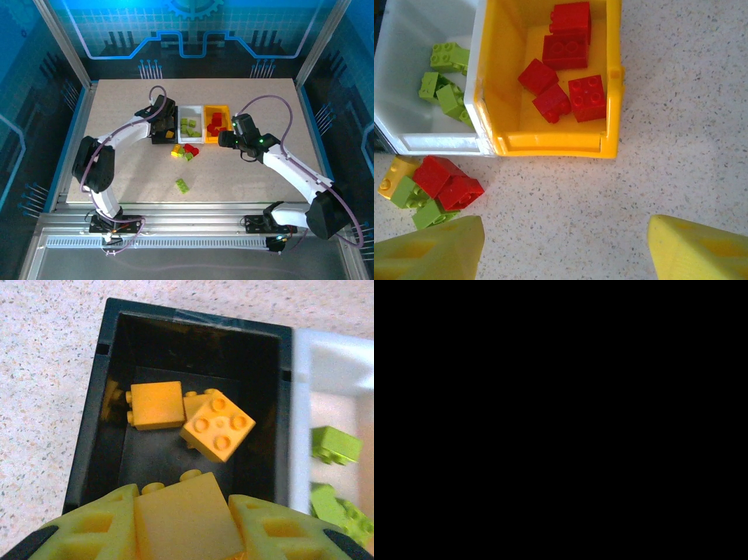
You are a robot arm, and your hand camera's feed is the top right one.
**Does the TCP fall short of the yellow-orange container at 549,143 after 0.06 meters along its heading? Write 1 for yes and 0 for no.**
1

**lateral offset of the yellow-orange container at 549,143 from the gripper fingers?**
Around 0.013 meters to the left.

